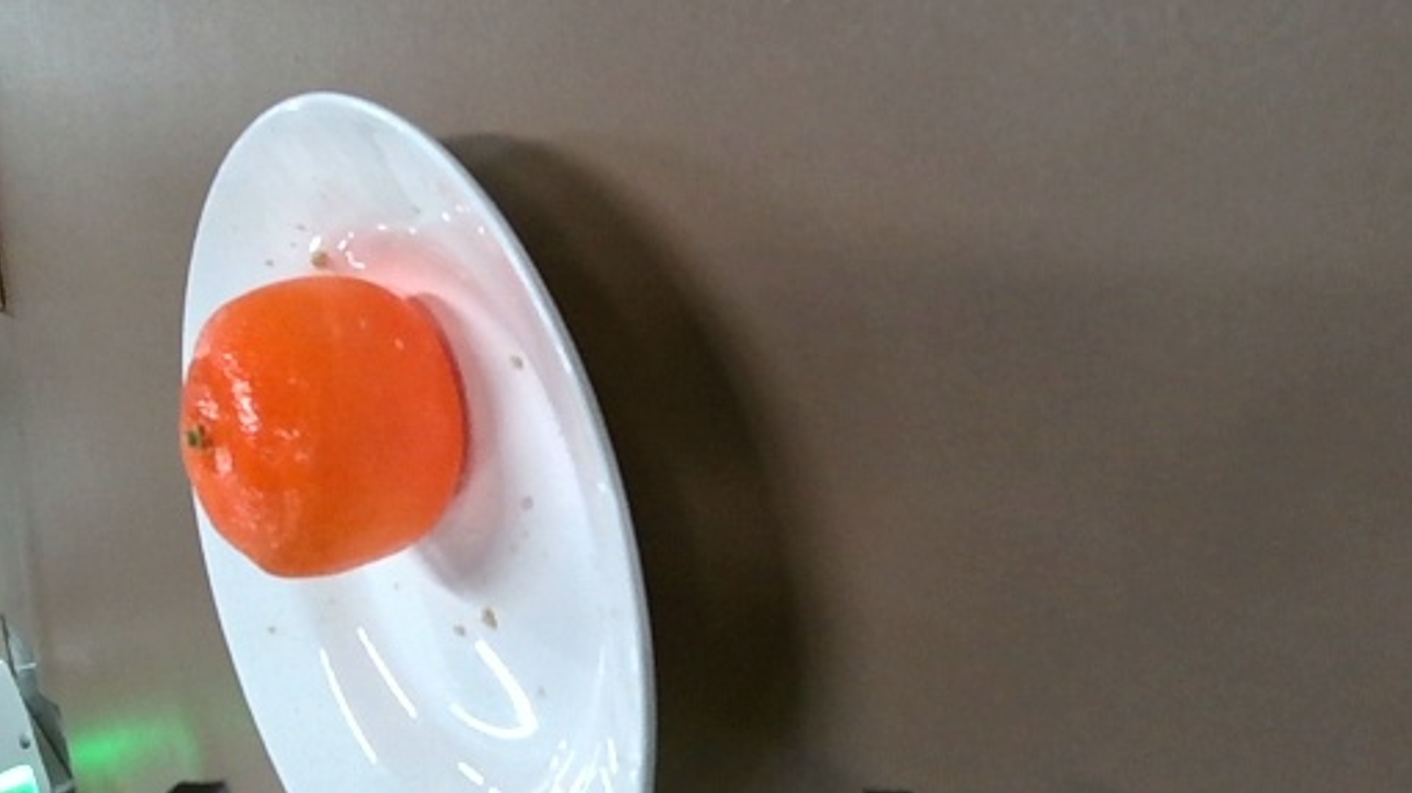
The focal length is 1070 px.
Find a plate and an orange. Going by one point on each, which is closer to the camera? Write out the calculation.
Plate: pixel (449, 694), depth ~ 30.6 cm
Orange: pixel (321, 385), depth ~ 24.6 cm
Compare the depths: 24.6 < 30.6
Closer: orange
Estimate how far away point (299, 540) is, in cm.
25.5
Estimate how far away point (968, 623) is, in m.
0.18
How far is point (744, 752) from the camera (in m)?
0.22
